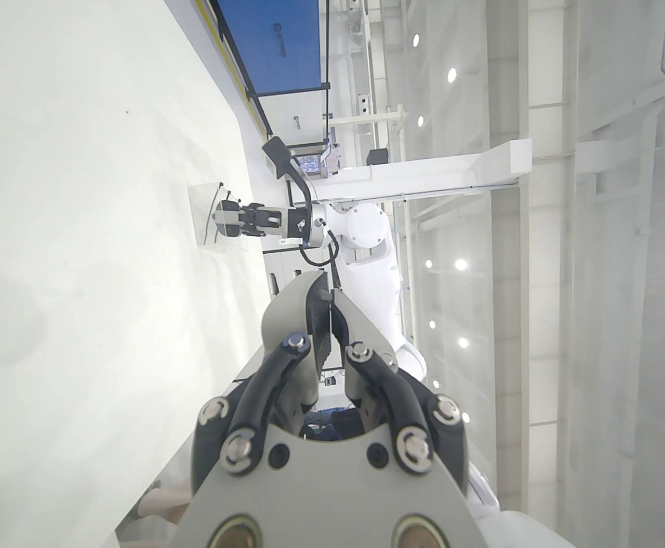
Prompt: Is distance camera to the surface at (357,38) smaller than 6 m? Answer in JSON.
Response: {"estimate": true}

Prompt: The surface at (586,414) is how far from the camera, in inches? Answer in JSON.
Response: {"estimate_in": 83}

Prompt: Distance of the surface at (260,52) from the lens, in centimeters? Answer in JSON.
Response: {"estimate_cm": 194}

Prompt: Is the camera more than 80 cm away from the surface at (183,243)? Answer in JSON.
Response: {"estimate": false}

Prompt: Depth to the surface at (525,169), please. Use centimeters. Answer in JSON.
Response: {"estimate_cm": 214}

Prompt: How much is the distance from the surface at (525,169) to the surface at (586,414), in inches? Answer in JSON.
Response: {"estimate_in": 94}

